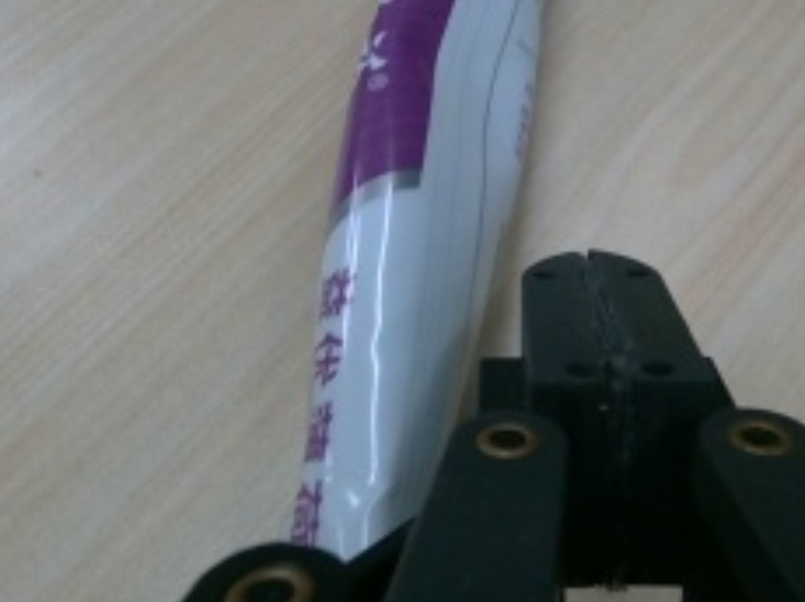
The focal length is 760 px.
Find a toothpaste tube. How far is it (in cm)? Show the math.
Position in the image: (446, 78)
Opposite edges: (336, 179), (508, 212)
Apparent size = √((508 - 336)² + (212 - 179)²) = 175 px
True size ≈ 3.1 cm
Distance from the camera = focal length · true size / apparent size = 760 · 3.1 / 175 = 13.5 cm
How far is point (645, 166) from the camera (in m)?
0.15
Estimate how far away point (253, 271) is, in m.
0.15
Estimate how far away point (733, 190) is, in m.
0.15
